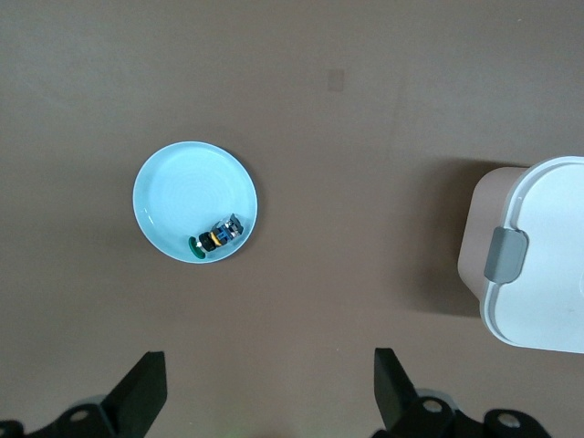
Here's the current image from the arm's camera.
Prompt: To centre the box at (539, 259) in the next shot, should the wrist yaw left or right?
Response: right

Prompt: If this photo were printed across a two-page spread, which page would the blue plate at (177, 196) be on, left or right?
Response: left

